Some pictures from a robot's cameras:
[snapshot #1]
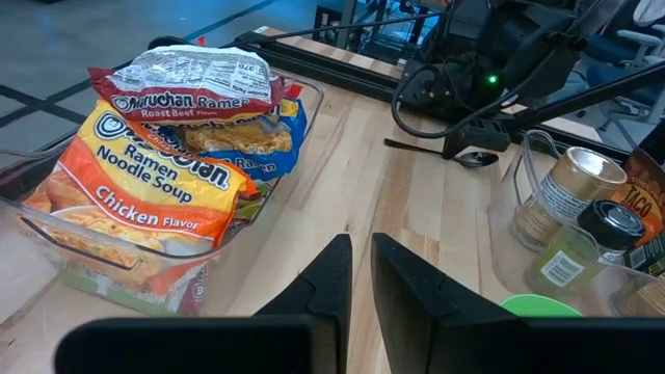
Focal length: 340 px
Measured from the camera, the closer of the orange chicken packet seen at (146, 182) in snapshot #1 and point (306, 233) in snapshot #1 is the orange chicken packet seen at (146, 182) in snapshot #1.
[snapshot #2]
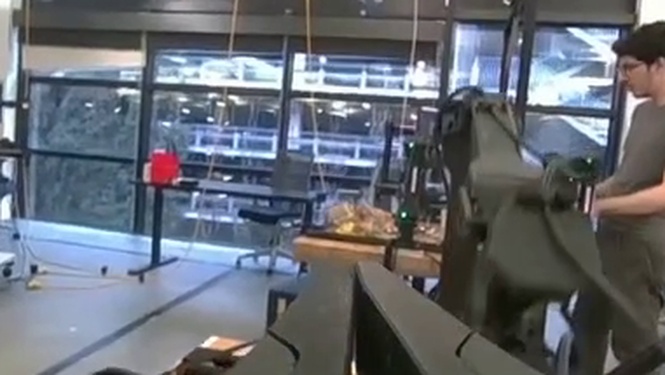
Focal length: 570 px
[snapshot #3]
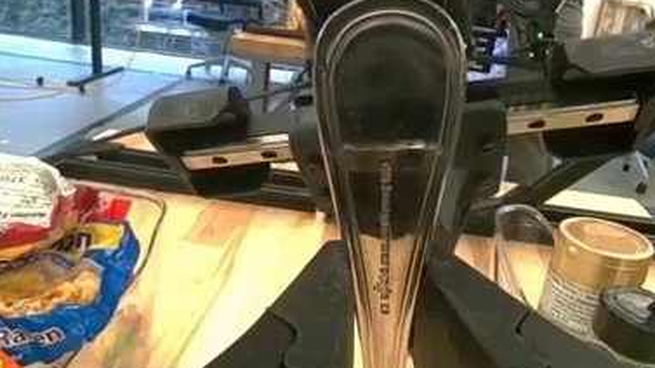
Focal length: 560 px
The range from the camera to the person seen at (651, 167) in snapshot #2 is two hundred ten centimetres.
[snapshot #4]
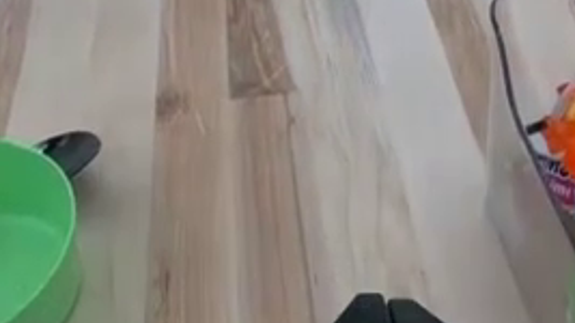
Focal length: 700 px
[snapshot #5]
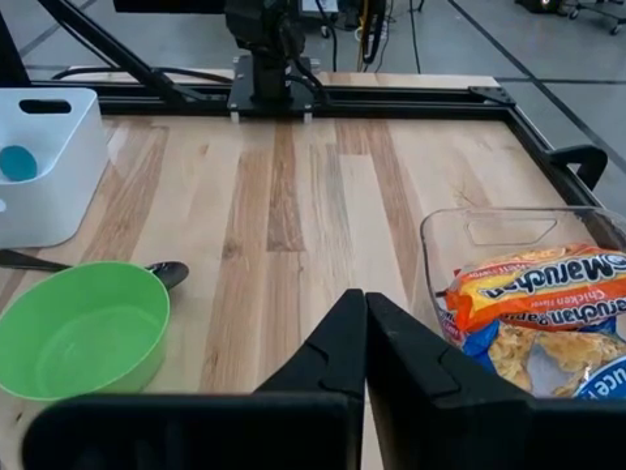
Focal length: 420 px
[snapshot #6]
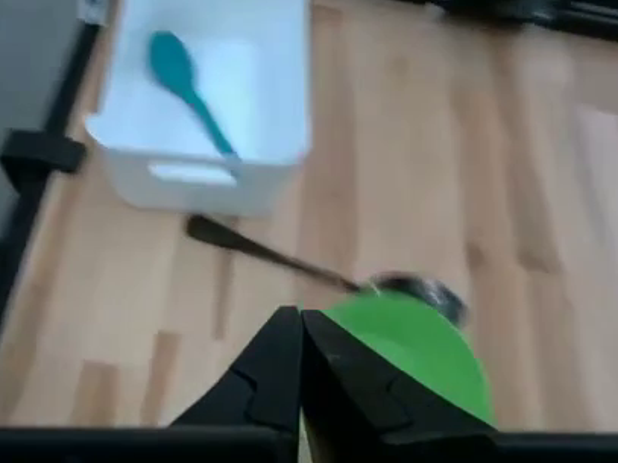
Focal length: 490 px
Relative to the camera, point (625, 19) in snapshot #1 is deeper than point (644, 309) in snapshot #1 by two hundred fifty centimetres.
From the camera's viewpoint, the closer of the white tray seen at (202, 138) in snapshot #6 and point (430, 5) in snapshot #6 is the white tray seen at (202, 138) in snapshot #6.
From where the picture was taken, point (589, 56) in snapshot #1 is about two hundred eighty-four centimetres away.
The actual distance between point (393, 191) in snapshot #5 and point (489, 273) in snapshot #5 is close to twenty-four centimetres.
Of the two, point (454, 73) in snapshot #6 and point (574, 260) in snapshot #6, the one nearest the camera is point (574, 260) in snapshot #6.
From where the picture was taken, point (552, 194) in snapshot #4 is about twenty-four centimetres away.
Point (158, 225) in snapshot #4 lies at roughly thirty-six centimetres from the camera.
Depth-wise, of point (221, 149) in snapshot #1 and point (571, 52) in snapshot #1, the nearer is point (221, 149) in snapshot #1.
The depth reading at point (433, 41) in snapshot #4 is forty-three centimetres.
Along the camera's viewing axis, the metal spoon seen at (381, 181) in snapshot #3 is nine centimetres out.
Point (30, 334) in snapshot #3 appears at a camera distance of twenty-five centimetres.
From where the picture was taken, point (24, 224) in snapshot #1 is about twenty centimetres away.
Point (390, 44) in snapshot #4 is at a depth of forty-four centimetres.
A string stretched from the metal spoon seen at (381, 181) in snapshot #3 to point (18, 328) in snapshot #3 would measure twenty-three centimetres.
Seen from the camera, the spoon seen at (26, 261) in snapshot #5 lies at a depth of forty-one centimetres.
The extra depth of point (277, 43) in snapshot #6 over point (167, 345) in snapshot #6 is ten centimetres.
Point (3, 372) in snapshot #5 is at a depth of twenty-eight centimetres.
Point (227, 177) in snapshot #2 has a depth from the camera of five hundred nine centimetres.
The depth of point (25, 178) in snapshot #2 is five hundred forty-four centimetres.
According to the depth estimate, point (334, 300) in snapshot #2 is nine centimetres from the camera.
